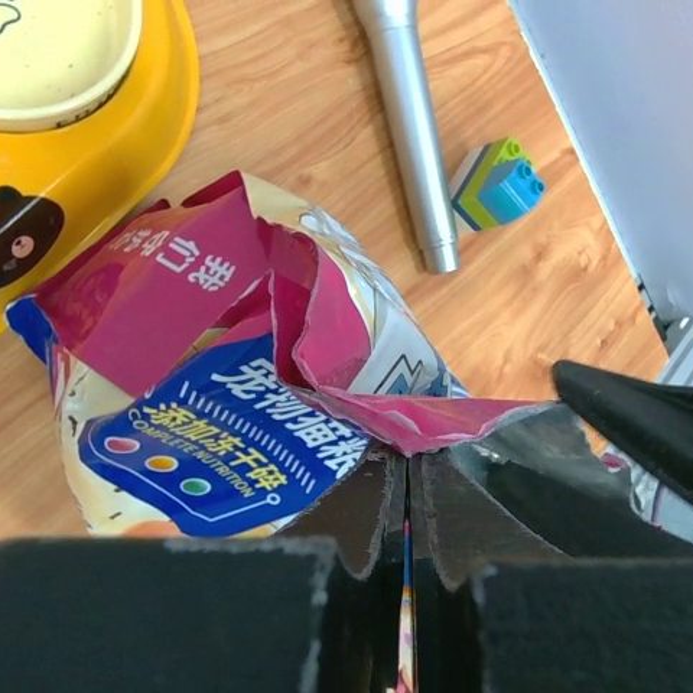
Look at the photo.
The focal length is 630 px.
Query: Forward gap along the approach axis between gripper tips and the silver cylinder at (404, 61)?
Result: 346 mm.
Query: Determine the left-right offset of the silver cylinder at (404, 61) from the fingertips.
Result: Left: 6 mm.
